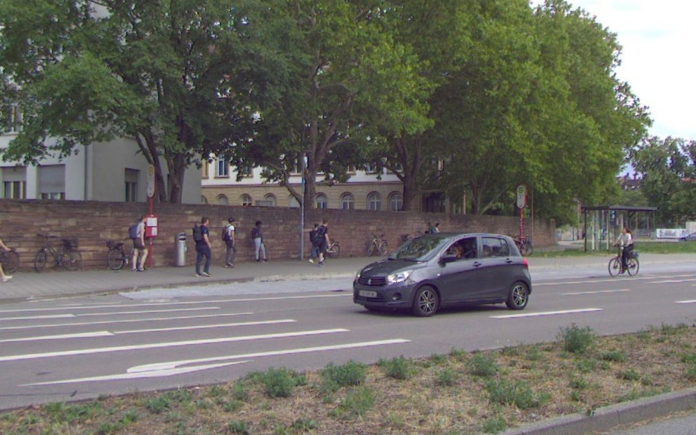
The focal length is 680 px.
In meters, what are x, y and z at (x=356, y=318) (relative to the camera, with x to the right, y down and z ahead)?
(0.11, 1.54, 10.87)

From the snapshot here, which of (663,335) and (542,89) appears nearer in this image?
(663,335)

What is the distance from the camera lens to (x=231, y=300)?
14.1 meters

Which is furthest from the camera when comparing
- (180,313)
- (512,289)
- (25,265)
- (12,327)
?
(25,265)

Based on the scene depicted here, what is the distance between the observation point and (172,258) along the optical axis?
79.8 ft

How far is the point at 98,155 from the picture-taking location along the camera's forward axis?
31.3m

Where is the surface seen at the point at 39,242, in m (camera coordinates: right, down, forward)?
(-9.95, 0.77, 21.30)

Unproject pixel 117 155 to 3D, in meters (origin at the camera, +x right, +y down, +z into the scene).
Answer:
(-11.37, -2.90, 32.71)

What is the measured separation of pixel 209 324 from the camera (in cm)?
1010

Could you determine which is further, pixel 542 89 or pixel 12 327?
pixel 542 89

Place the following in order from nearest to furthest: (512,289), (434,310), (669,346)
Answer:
1. (669,346)
2. (434,310)
3. (512,289)

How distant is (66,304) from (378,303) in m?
6.19

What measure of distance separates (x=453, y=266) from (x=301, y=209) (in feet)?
58.3

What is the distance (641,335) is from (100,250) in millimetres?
18724

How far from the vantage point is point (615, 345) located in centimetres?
768

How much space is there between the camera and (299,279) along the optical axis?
20.6m

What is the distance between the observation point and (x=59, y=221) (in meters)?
21.8

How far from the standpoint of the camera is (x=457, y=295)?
12810 millimetres

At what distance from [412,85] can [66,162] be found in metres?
16.5

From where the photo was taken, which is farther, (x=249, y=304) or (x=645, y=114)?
(x=645, y=114)

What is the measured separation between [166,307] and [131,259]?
399 inches

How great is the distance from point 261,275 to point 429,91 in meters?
14.2

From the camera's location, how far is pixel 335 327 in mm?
9778
